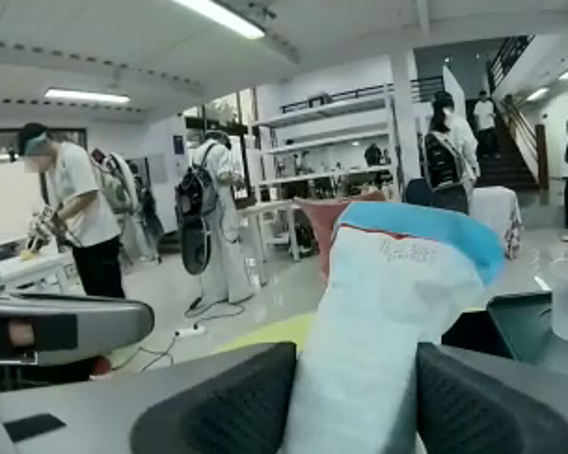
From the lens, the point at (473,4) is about 2.37 metres away.
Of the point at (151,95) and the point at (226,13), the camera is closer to the point at (226,13).
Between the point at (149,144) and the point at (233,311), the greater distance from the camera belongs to the point at (149,144).
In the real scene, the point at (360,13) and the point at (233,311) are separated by 3.68 metres, point to point.
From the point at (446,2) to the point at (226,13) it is 2.57 metres.
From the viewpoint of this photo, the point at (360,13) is 2.91 metres away.
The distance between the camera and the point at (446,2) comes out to 2.45 metres.
